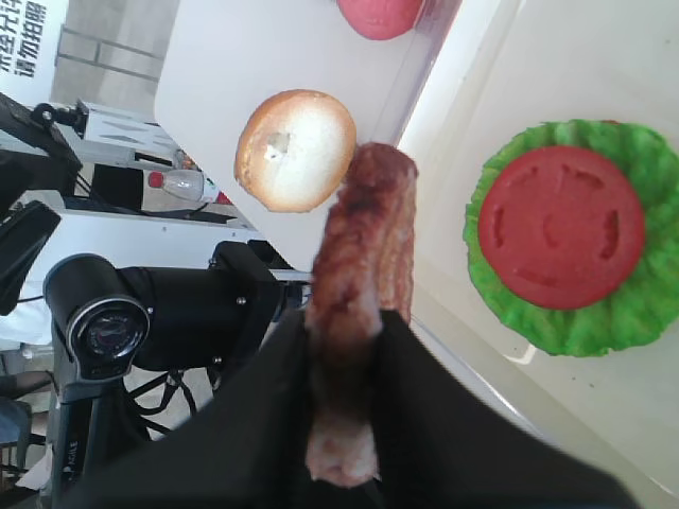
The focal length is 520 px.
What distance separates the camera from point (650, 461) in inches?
9.87

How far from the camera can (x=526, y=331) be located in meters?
0.274

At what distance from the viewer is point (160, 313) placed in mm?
459

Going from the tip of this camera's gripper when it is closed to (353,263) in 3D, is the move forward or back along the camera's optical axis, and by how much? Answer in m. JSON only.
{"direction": "back", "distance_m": 0.020}

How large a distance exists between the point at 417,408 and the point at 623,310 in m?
0.205

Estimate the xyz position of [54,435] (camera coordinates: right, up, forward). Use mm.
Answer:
(-254, -175, 461)

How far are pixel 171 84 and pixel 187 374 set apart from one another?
1.284ft

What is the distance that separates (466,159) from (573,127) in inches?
3.26

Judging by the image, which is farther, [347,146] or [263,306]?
[263,306]

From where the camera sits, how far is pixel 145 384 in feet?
1.680

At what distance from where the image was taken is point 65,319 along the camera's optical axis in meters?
0.417

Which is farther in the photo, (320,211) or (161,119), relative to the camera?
(161,119)

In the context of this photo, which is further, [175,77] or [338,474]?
[175,77]

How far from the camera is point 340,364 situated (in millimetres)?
103

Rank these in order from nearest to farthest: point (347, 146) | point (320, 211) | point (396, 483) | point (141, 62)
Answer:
1. point (396, 483)
2. point (347, 146)
3. point (320, 211)
4. point (141, 62)

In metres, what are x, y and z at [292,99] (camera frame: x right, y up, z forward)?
(-0.035, 0.096, 0.359)

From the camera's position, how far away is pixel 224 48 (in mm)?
596

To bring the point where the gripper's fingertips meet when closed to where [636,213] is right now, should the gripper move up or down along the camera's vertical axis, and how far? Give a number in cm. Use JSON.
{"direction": "up", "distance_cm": 3.6}

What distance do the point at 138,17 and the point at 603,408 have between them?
3.116m

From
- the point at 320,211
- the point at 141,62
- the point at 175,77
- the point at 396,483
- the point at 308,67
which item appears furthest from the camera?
the point at 141,62

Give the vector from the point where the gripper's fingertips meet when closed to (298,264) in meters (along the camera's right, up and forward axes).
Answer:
(-0.040, 0.001, 0.347)

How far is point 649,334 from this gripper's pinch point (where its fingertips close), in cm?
17.8

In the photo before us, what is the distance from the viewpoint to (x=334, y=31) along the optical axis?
45.1cm

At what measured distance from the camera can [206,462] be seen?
0.202 ft

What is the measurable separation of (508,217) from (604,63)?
9.7 cm

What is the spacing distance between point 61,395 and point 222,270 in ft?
0.576

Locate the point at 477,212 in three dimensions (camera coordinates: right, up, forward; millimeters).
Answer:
(78, 15, 300)
